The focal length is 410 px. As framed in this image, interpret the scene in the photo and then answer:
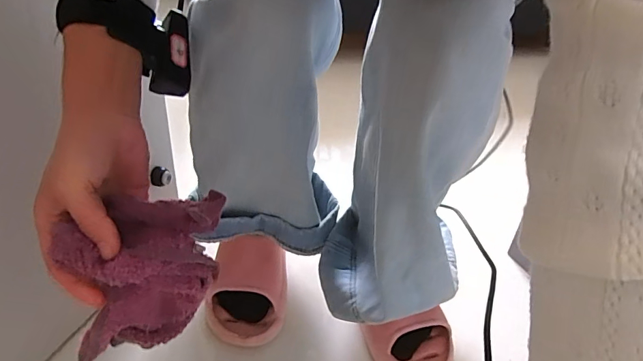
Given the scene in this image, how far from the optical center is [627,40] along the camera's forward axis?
0.440ft

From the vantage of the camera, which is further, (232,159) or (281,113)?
(232,159)

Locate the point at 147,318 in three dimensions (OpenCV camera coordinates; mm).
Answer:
(-123, 98, 291)

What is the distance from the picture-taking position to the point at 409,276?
1.346ft

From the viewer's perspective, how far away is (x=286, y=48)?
34.8cm

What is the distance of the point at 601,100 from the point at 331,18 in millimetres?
274

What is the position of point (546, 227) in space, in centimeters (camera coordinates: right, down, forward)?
(9.3, 2.0, 16.8)

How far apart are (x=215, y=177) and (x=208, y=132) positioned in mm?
73

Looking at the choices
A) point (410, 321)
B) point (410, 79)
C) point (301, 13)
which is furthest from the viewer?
point (410, 321)

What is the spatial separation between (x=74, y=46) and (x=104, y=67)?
2.5 centimetres

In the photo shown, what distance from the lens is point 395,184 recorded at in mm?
349

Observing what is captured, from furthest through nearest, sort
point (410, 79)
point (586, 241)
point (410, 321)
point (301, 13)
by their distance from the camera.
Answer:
point (410, 321)
point (301, 13)
point (410, 79)
point (586, 241)

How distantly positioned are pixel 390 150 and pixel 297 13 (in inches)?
5.31

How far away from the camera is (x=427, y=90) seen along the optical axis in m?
0.30

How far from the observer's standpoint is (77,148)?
27.8cm

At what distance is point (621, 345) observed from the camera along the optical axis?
0.506 feet

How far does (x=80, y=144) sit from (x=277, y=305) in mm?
330

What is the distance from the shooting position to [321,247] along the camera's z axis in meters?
0.54

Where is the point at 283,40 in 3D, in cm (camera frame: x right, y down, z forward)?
(-3.2, -11.6, 34.5)

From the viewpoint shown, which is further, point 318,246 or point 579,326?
point 318,246

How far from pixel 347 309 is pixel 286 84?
0.885 ft

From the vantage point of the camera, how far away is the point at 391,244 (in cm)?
38.3
